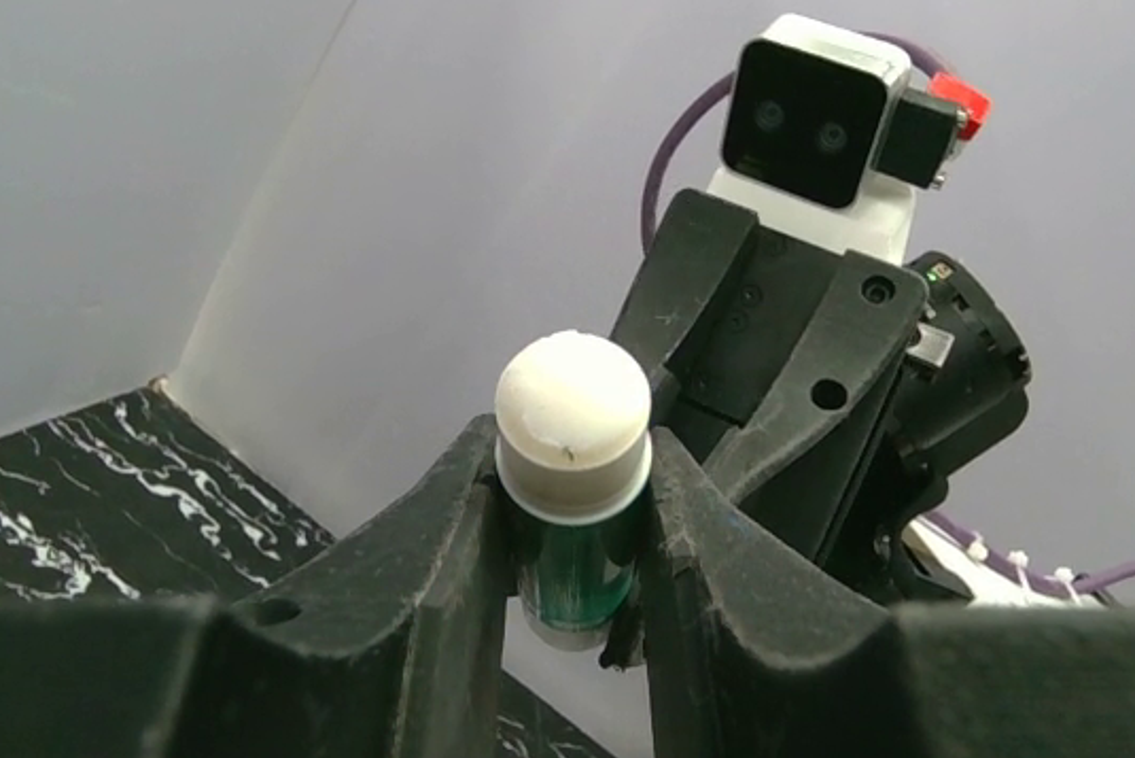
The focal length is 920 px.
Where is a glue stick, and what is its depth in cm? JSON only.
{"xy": [569, 402], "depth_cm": 10.2}
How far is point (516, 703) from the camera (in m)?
0.869
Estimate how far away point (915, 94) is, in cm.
24.4
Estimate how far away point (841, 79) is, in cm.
24.0
